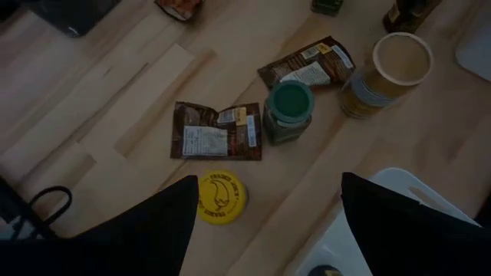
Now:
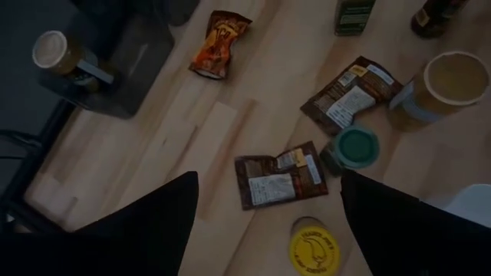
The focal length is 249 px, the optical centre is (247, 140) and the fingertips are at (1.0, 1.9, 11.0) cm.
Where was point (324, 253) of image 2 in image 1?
[227, 198]
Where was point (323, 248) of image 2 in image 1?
[228, 193]
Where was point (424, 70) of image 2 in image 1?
[375, 47]
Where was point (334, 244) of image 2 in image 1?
[240, 191]
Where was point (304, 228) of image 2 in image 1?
[215, 171]
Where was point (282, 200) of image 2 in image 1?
[213, 156]
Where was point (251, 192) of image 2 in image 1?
[183, 140]
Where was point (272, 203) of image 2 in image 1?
[203, 157]
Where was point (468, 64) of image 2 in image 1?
[415, 47]
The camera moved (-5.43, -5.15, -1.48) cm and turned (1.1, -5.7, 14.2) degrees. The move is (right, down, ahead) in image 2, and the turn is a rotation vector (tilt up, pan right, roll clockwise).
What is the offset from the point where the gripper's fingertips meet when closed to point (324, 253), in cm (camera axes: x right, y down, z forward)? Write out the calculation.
Match in image 1: (227, 198)
Lens distortion: small
Corrected for the turn = (227, 198) rotated by (-1.1, 5.7, -14.2) degrees = (267, 203)
Parallax in x = 267 − 324 = -57 px
Pixels from centre = 267 − 247 = 20 px
Depth = (focal length × move right − pixels from centre × move ahead) ÷ parallax = (249 × (-5.43) − 20 × (-1.48)) ÷ (-57) = (-1352.07 − (-29.6)) ÷ (-57) = -1322.47 ÷ (-57) = 23.2 cm
Right of the camera ≈ 7.2 cm
Down from the camera ≈ 10.7 cm
Offset = (right, down, depth) − fingertips = (7.2, 10.7, 23.2) − (1.0, 1.9, 11.0) = (6.2, 8.8, 12.2) cm
Would closing now pinch that exact spot? no
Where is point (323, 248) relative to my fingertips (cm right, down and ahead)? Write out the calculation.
Match in image 1: (228, 193)
Lens distortion: small
Corrected for the turn = (228, 193) rotated by (-1.1, 5.7, -14.2) degrees = (267, 198)
Parallax in x = 267 − 323 = -56 px
Pixels from centre = 267 − 247 = 20 px
Depth = (focal length × move right − pixels from centre × move ahead) ÷ parallax = (249 × (-5.43) − 20 × (-1.48)) ÷ (-56) = (-1352.07 − (-29.6)) ÷ (-56) = -1322.47 ÷ (-56) = 23.6 cm
Right of the camera ≈ 7.3 cm
Down from the camera ≈ 10.4 cm
Offset = (right, down, depth) − fingertips = (7.3, 10.4, 23.6) − (1.0, 1.9, 11.0) = (6.3, 8.5, 12.6) cm
Would closing now pinch that exact spot? no
